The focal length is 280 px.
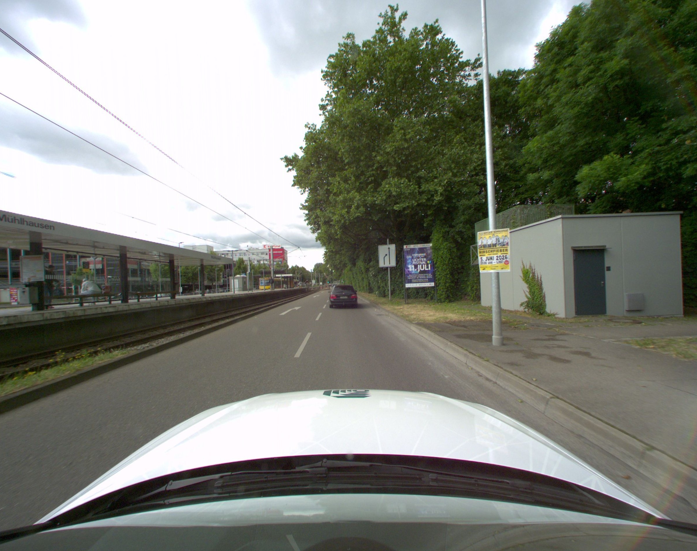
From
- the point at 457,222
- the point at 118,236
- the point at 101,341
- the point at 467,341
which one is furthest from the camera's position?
the point at 457,222

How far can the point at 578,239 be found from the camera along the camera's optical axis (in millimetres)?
9691

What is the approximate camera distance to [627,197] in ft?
45.2

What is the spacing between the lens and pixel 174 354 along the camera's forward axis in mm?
6181

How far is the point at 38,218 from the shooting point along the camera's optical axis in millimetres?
8055

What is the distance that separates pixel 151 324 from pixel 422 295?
16.9 m

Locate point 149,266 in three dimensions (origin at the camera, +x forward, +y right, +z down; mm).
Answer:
(51739, -37237, -1586)

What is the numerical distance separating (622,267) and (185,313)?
19.5 metres

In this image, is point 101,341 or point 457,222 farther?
point 457,222

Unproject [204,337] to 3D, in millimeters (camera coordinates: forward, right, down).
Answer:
(8211, -4293, 1826)

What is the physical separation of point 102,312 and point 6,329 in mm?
2670

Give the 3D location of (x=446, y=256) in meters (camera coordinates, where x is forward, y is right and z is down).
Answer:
(17.44, 5.94, -1.14)

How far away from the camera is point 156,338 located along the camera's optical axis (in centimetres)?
906

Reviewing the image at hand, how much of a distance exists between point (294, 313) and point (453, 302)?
30.3 feet

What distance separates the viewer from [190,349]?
22.1 ft

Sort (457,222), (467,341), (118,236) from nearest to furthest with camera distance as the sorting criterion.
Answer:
1. (467,341)
2. (118,236)
3. (457,222)

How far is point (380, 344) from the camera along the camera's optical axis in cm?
684

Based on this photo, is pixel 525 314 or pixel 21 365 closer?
pixel 21 365

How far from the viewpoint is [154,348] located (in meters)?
6.32

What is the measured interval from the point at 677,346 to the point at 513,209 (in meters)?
8.85

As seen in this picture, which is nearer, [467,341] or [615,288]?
[467,341]

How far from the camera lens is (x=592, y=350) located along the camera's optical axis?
16.9ft

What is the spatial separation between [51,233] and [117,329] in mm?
4211
